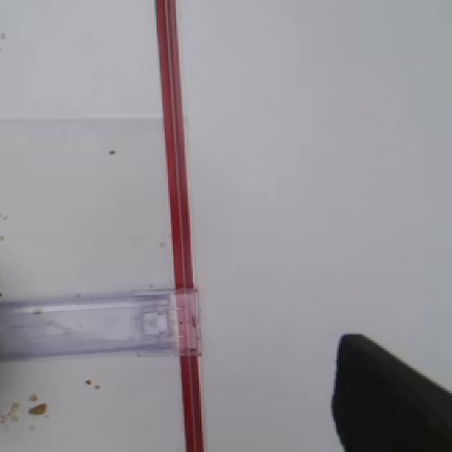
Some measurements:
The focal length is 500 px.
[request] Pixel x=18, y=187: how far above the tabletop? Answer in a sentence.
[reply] It's 0.0 centimetres up.
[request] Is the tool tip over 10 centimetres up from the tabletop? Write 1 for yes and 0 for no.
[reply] 1
